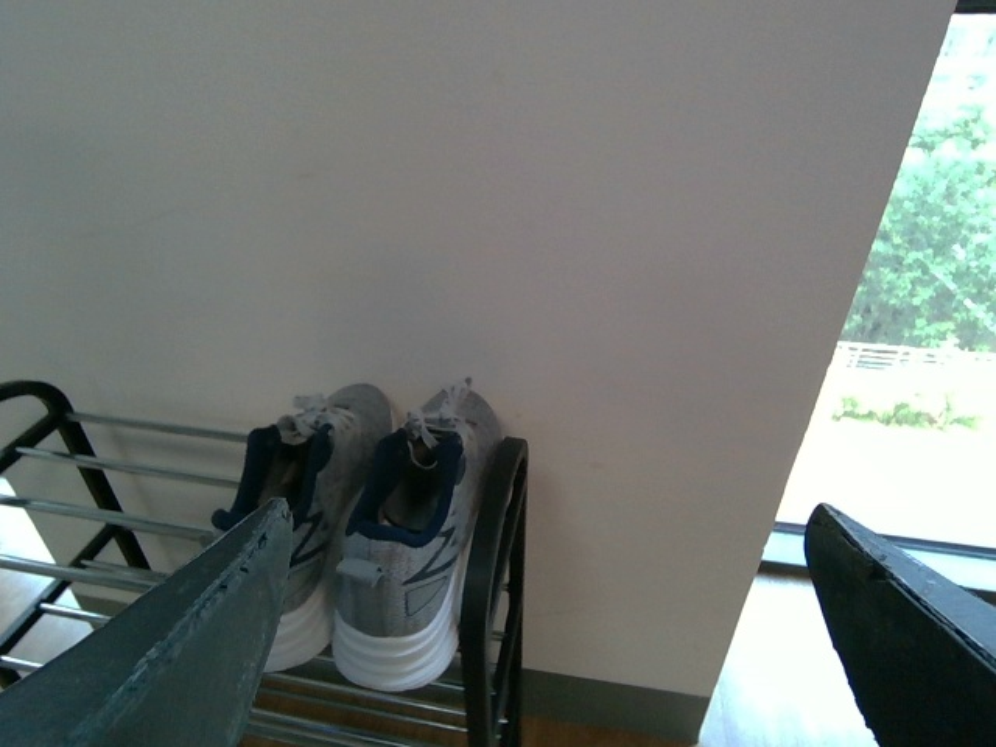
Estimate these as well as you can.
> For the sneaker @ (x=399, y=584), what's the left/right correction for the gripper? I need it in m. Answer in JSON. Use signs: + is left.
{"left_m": 0.066}
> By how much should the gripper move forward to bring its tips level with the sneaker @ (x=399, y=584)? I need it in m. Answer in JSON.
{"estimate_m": 0.177}
